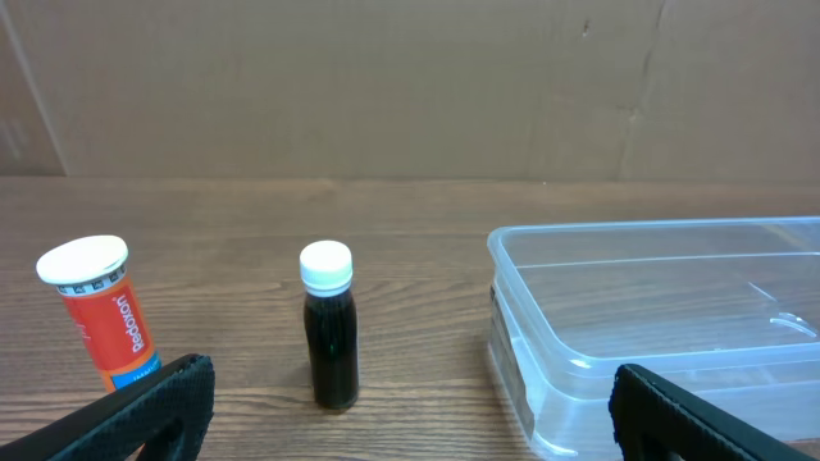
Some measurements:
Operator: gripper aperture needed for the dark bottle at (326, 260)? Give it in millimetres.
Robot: 30 millimetres
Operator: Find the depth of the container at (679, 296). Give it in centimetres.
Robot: 36.0 centimetres
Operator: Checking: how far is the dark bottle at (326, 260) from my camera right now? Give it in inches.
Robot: 9.3 inches
